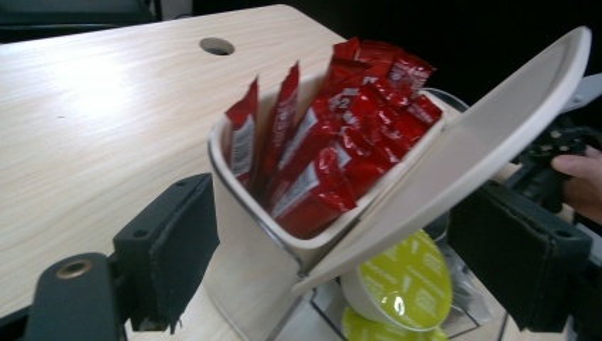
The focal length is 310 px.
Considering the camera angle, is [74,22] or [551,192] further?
[74,22]

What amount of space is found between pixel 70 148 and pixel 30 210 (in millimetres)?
65

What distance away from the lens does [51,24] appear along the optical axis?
0.78 metres

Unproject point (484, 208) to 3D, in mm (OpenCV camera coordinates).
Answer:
(47, 9, 78)

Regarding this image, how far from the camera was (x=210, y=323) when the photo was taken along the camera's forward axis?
0.678 ft

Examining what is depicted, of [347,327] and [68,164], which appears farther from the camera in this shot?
[68,164]

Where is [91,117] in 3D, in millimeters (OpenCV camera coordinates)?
(-201, -51, 294)

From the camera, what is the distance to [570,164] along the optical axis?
30.8 centimetres

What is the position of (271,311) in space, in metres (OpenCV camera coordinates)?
(-0.014, 0.067, 0.146)

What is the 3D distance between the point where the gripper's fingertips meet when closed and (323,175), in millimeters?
9

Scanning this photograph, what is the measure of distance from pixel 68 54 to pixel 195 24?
0.18 metres

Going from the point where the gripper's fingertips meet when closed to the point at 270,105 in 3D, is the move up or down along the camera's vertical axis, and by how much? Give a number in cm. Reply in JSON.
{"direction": "up", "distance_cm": 3.9}

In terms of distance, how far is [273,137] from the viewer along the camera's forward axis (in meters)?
0.15

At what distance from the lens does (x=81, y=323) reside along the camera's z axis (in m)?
0.05

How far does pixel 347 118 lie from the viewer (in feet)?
0.55

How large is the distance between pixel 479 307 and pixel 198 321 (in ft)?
0.56

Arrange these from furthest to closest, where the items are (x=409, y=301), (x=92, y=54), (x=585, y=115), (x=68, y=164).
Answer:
(x=92, y=54)
(x=585, y=115)
(x=68, y=164)
(x=409, y=301)

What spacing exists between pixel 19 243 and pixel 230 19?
43.3 centimetres

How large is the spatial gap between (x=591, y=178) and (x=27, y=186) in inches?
20.01

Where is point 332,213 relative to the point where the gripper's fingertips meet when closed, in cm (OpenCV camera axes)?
(0.3, 0.9, 0.4)

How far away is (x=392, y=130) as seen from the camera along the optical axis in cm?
16.6

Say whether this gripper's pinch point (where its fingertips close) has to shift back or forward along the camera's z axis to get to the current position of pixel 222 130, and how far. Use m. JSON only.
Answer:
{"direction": "forward", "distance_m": 0.021}

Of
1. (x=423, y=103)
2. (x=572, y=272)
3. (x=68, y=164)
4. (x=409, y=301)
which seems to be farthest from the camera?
(x=68, y=164)

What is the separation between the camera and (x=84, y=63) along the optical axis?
0.34 m

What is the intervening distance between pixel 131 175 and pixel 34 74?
165 millimetres

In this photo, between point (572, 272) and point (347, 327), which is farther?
point (347, 327)

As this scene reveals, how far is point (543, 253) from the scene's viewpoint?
0.06m
